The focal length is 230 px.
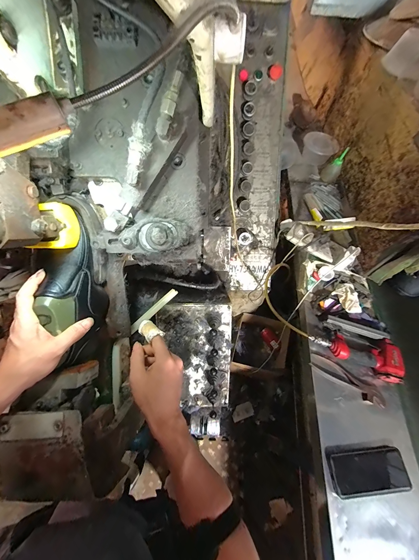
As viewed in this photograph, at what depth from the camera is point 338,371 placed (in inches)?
24.96

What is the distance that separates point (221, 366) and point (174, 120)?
64.2 centimetres

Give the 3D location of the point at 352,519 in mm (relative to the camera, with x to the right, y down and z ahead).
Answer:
(302, 503, 487)

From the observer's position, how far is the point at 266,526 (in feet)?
3.141

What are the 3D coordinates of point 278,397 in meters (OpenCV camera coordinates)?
(0.370, 0.632, 1.243)

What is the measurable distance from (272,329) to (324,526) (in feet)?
2.469

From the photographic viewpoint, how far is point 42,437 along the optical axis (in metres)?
0.324

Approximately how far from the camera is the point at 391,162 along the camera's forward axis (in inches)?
25.96

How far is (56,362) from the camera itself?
33.3 centimetres

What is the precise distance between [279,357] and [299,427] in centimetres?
33.2

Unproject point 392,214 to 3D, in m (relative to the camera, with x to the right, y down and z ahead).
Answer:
(0.509, -0.183, 0.642)

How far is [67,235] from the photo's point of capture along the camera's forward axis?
34.7 centimetres

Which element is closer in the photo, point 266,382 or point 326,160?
point 326,160

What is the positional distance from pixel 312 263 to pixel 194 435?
98.8cm

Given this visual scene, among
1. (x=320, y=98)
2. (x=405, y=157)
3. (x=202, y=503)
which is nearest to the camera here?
(x=202, y=503)

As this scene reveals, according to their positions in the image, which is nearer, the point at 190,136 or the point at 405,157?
the point at 190,136

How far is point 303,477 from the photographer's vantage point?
966mm

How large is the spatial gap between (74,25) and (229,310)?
611mm

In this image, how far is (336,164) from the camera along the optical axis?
2.896 feet

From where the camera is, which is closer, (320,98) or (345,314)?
(345,314)

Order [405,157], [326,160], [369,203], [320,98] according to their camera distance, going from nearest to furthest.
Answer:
[405,157] → [369,203] → [326,160] → [320,98]

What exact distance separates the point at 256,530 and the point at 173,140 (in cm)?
141.7

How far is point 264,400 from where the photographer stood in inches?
47.24
